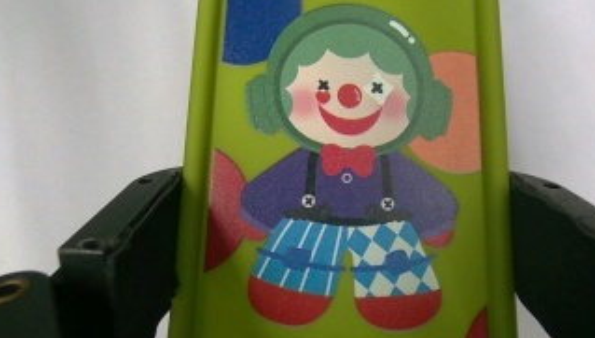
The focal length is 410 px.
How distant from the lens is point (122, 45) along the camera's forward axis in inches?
7.82

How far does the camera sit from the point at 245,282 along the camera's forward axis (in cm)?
7.7

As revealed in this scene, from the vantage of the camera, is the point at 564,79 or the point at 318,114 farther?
the point at 564,79

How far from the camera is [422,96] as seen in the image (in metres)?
0.08

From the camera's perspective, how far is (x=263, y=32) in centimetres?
8.7

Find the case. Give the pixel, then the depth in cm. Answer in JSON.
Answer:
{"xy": [344, 124], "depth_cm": 8.3}

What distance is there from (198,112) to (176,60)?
12.6cm

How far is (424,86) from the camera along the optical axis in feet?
0.28

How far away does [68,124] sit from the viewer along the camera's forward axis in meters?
0.19

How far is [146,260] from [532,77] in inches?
7.66

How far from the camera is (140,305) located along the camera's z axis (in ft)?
0.22

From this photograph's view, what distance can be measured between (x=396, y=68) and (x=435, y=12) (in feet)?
0.05

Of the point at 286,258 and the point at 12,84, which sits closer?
the point at 286,258

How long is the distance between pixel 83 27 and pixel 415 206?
0.20 meters

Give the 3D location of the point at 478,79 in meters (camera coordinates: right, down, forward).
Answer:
(0.038, -0.019, 0.084)

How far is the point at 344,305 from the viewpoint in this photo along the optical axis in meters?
0.08

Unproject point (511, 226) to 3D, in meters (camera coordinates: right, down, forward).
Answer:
(0.042, 0.011, 0.079)
